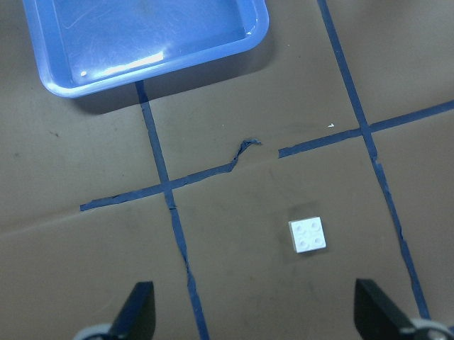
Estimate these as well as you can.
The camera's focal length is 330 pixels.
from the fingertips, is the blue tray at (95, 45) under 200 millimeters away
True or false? false
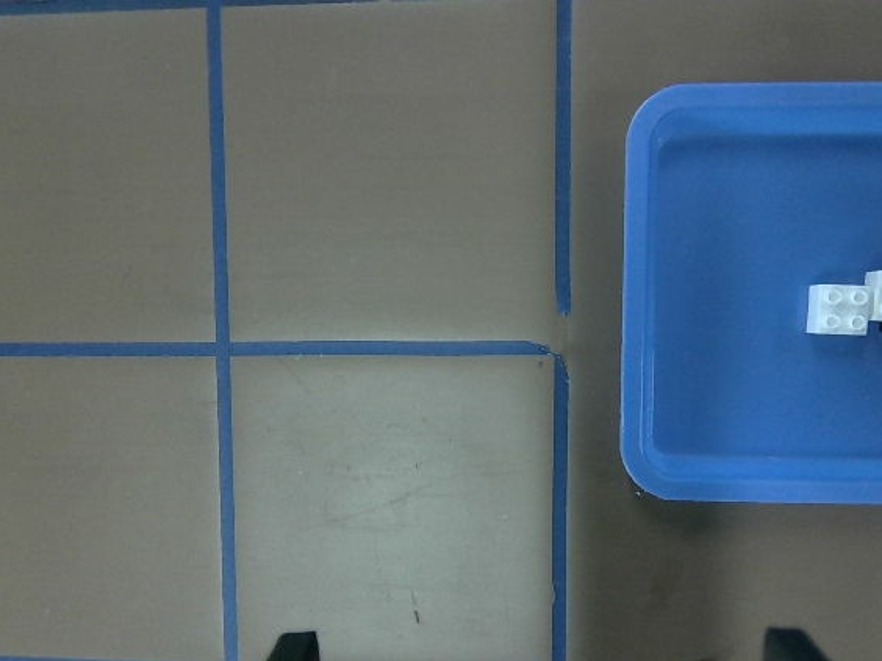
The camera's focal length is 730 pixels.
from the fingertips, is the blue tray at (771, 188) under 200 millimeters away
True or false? false
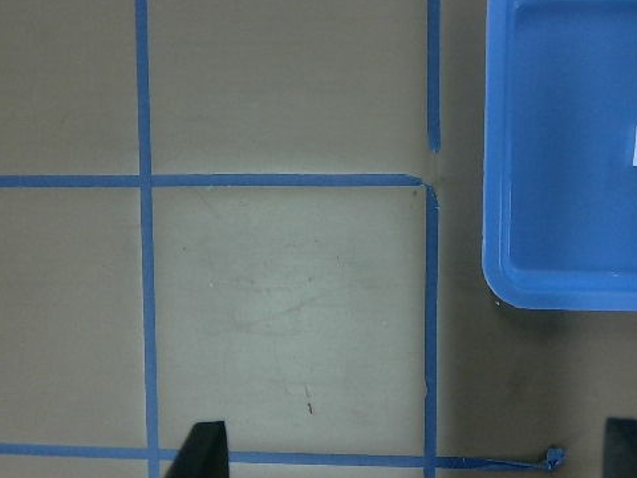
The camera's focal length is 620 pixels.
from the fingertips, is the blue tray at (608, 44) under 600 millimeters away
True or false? true
